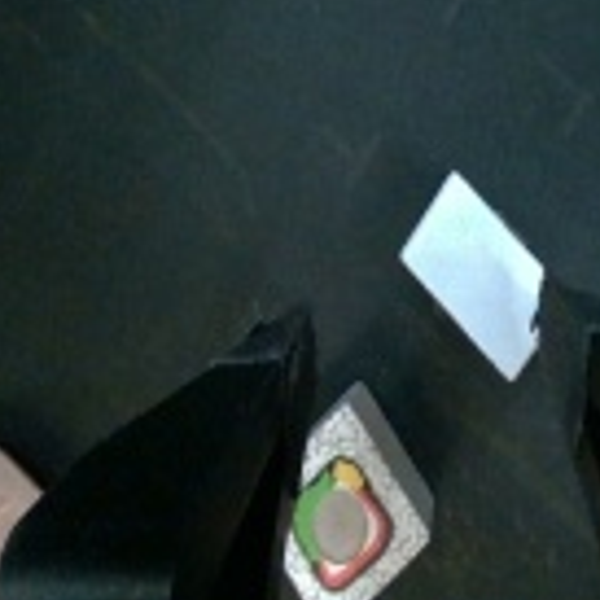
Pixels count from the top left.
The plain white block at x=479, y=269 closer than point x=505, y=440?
yes

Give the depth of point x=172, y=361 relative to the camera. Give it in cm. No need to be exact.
23 cm

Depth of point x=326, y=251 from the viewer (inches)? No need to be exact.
9 in

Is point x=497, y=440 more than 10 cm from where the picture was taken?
yes

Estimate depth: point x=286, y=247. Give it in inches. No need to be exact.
9 in

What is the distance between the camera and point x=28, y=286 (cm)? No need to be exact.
24 cm

